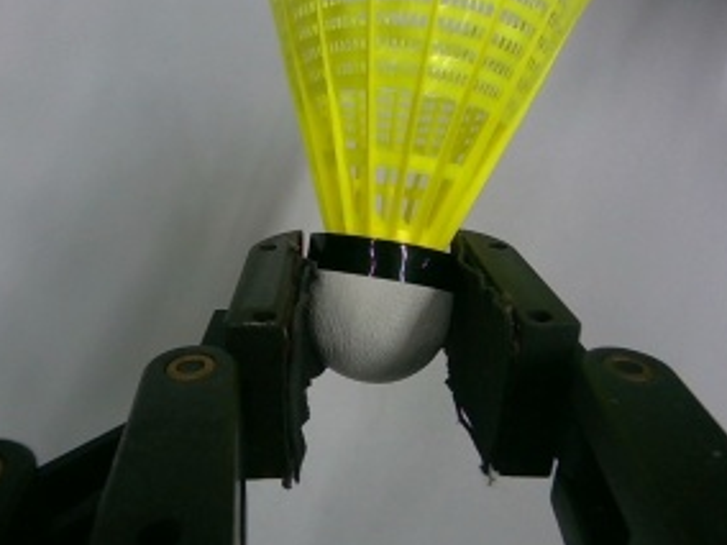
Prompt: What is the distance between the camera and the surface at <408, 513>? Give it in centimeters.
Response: About 20.2 centimeters

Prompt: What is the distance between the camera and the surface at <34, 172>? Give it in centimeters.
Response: About 18.4 centimeters

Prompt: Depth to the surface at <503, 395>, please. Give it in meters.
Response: About 0.074 meters

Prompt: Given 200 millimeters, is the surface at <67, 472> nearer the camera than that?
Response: Yes

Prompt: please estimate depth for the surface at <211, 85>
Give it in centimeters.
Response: About 19.9 centimeters

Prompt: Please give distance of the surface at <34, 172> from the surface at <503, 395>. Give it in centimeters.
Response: About 18.0 centimeters

